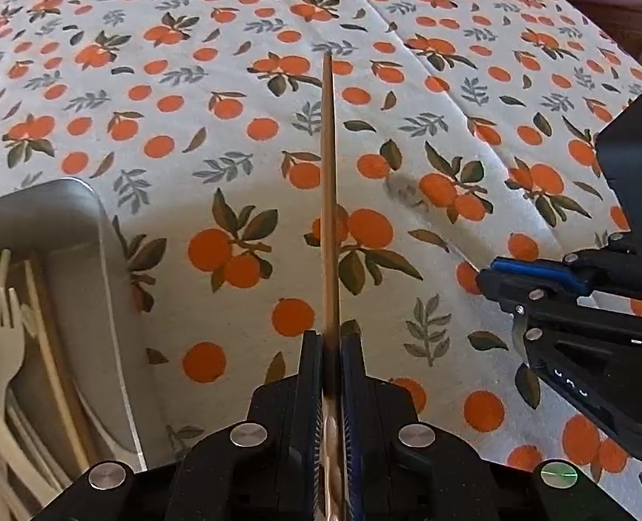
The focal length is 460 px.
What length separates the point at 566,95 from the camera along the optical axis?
344 millimetres

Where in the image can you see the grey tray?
[96, 218]

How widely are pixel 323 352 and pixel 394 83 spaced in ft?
0.896

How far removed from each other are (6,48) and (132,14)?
14.7 cm

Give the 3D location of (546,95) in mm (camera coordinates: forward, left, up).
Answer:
(341, -195, 141)

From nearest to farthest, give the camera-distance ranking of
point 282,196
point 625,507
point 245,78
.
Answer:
1. point 625,507
2. point 282,196
3. point 245,78

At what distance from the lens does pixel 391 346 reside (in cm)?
22.1

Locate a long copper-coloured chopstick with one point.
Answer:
[330,204]

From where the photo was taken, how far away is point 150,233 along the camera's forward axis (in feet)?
0.813

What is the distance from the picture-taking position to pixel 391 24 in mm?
381

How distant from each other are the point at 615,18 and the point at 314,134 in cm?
107.3

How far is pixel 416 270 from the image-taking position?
0.801ft

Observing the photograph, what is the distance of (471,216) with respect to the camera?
0.266m

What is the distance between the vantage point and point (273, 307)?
229 millimetres

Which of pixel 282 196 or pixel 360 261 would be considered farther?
pixel 282 196

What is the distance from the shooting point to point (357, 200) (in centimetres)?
26.7

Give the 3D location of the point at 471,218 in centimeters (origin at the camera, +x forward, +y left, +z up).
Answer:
(26.5, -9.1, 2.5)

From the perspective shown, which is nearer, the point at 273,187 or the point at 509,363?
the point at 509,363

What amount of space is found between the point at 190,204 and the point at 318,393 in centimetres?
19.2
